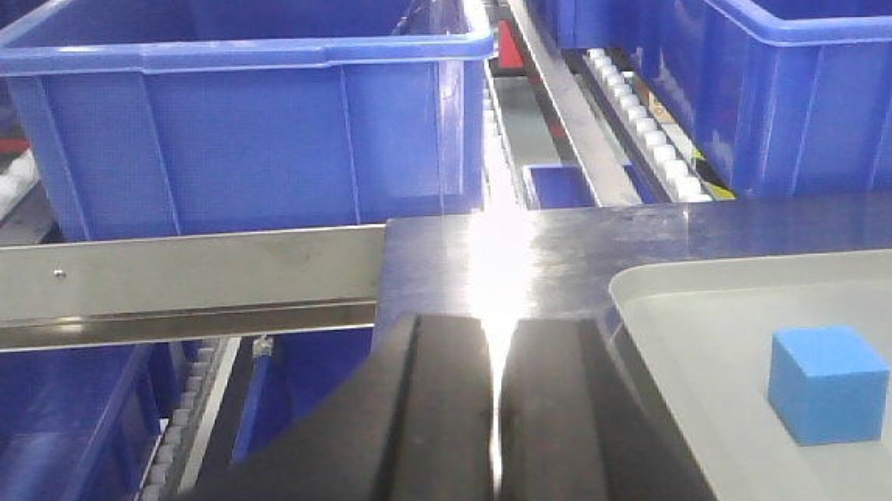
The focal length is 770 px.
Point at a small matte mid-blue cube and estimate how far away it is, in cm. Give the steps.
Pixel: (828, 378)
Endpoints: (828, 327), (828, 442)
Size in pixels = 442 − 327 = 115 px
Actual size ≈ 4.9 cm
Depth = focal length × actual size / size in pixels = 770 × 4.9 / 115 = 32.8 cm
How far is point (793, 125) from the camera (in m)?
0.595
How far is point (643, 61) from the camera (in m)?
0.917
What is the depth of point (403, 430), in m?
0.087
